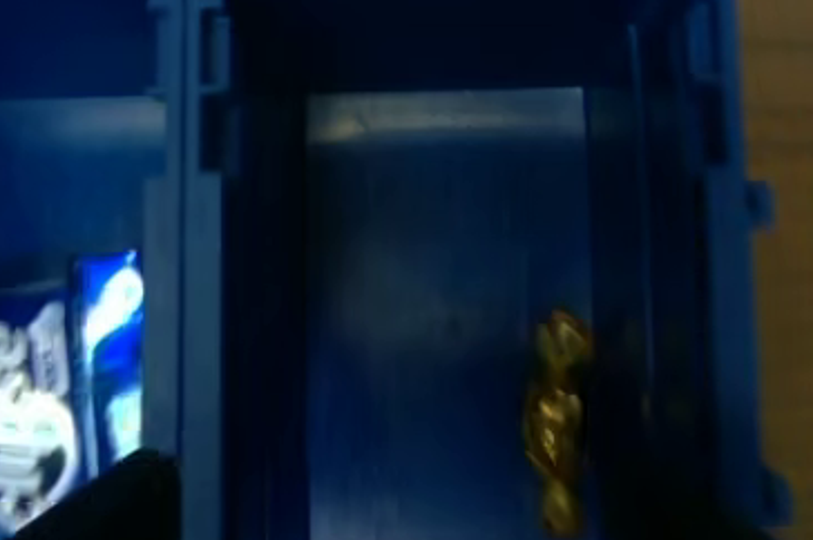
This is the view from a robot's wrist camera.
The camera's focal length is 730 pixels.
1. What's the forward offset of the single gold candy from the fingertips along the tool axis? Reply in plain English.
70 mm from the fingertips.
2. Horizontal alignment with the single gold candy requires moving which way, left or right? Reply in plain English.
Right for the single gold candy.
